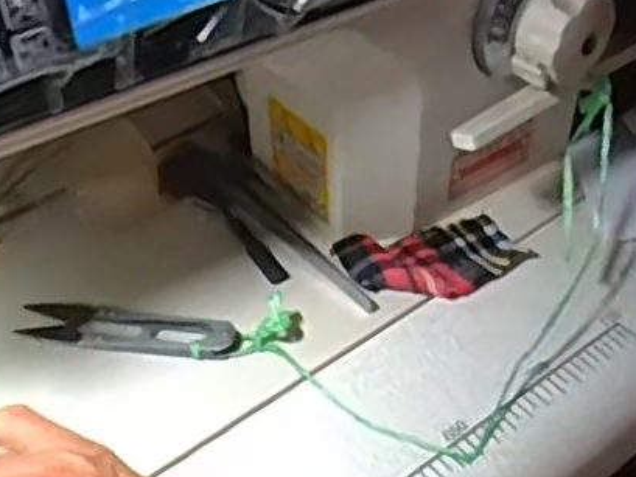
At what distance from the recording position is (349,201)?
46.8 centimetres

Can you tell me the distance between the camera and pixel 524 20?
0.42 metres

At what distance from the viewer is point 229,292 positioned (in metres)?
0.48

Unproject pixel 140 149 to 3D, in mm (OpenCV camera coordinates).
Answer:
(-89, -44, 515)

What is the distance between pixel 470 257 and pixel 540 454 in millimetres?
110

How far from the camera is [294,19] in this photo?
35.5cm

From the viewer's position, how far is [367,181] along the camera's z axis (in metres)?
0.46

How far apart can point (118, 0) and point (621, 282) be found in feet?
0.86

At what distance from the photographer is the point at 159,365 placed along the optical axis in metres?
0.43

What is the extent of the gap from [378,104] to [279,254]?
92 millimetres

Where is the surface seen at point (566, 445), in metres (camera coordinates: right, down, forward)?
(0.105, 0.087, 0.405)

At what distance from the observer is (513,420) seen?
0.41 m

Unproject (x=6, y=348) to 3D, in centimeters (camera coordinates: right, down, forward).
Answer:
(-13.6, 4.9, 44.0)

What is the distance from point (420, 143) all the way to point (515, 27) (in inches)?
2.59

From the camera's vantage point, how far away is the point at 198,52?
1.121 feet

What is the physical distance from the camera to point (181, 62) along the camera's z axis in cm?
34.2
